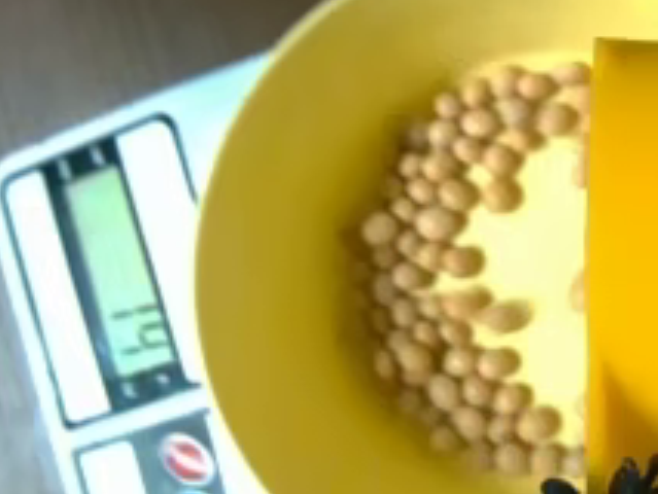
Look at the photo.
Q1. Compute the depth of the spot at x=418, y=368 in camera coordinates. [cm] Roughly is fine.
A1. roughly 22 cm

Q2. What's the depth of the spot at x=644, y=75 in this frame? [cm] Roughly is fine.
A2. roughly 12 cm

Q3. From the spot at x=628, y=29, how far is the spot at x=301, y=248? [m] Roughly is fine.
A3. roughly 0.08 m

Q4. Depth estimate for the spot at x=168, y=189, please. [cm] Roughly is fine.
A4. roughly 27 cm

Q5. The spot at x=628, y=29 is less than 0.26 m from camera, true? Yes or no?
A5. yes

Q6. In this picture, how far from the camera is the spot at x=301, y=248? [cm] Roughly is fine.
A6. roughly 21 cm

